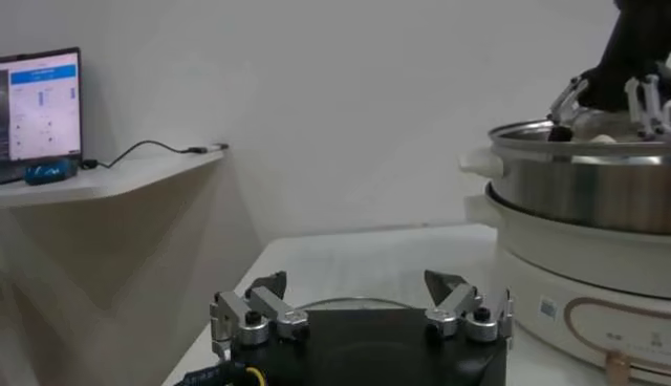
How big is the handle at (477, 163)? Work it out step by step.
Actual span ≈ 4.5 cm
Edge pixels: (459, 163), (502, 163)
Span in pixels = 502 - 459 = 43 px
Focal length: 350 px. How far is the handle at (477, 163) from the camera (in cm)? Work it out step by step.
Depth = focal length × actual span / span in pixels = 350 × 4.5 / 43 = 36.6 cm
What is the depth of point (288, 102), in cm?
71.8
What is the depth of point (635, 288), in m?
0.28
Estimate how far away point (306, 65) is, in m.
0.70
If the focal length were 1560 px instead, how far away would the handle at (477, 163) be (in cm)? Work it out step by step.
Depth = focal length × actual span / span in pixels = 1560 × 4.5 / 43 = 163.3 cm
